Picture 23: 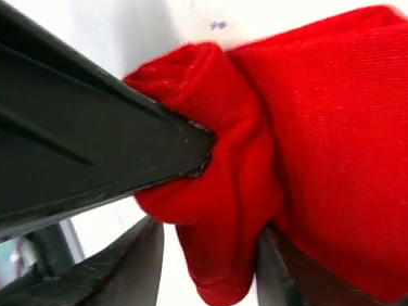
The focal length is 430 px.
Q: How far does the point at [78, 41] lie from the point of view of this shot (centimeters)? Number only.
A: 20.6
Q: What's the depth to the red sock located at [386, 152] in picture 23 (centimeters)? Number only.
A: 10.9
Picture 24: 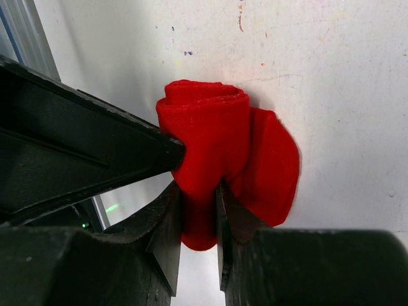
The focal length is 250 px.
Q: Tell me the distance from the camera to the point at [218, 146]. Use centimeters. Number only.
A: 11.8
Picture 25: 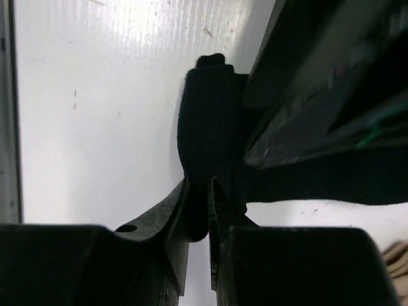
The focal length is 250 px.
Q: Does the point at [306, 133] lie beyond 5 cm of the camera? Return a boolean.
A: true
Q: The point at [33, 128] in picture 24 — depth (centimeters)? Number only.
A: 9.6
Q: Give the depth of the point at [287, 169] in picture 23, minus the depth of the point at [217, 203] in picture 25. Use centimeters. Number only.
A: 3.3
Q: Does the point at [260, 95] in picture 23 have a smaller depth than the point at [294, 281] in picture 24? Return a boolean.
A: false
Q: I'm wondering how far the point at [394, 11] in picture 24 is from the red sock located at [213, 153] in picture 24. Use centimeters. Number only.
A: 8.3
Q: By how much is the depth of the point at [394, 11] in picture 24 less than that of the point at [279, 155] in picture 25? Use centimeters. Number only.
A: 2.9
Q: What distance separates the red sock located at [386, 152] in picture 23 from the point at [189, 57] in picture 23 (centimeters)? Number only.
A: 6.6
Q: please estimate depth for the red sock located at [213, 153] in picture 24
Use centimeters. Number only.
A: 11.8
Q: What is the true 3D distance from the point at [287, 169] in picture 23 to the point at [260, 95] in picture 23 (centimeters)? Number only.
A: 2.4
